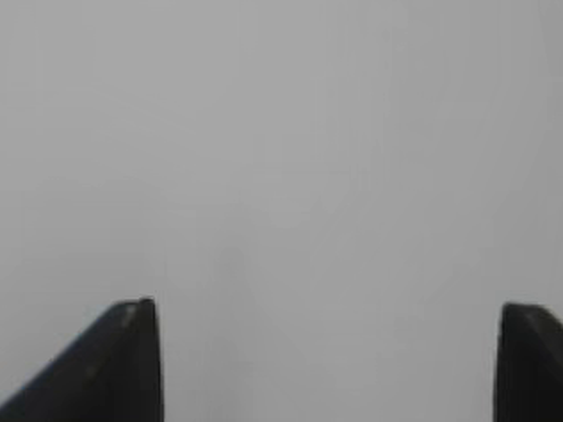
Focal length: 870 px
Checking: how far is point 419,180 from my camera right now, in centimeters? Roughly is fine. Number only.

42

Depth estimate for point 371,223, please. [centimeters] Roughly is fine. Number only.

40

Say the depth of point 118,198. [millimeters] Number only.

393

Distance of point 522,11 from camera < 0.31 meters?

No.

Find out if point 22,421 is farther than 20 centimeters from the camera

No.

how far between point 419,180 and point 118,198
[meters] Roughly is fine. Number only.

0.14

